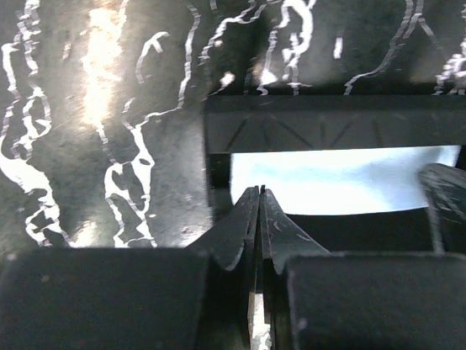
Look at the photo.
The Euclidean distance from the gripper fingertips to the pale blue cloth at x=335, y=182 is 2.6 in.
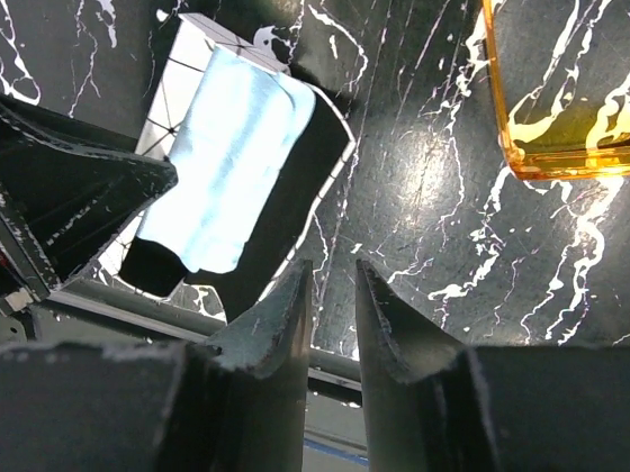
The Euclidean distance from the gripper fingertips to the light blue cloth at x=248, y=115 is 4.3 in.
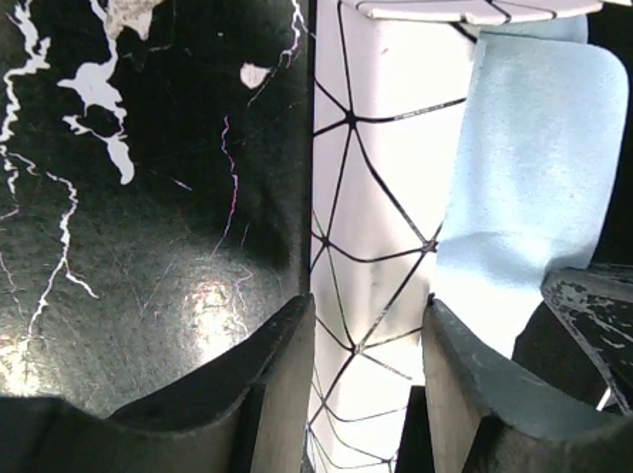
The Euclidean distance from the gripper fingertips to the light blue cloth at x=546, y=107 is 2.7 in.
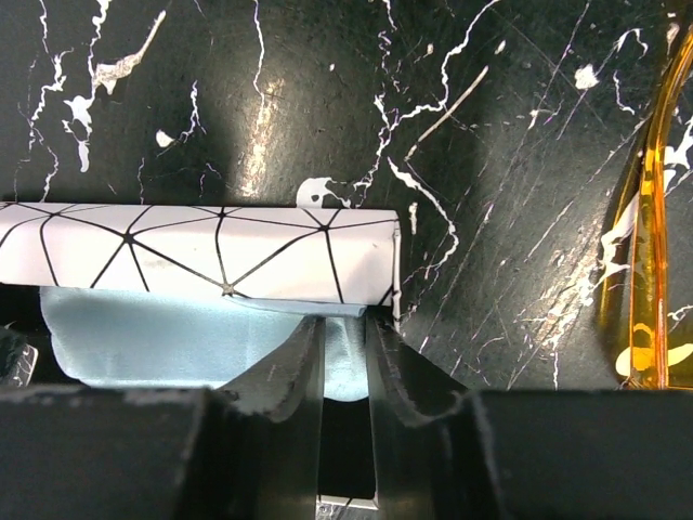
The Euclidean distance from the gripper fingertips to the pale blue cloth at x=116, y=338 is 3.4 in.
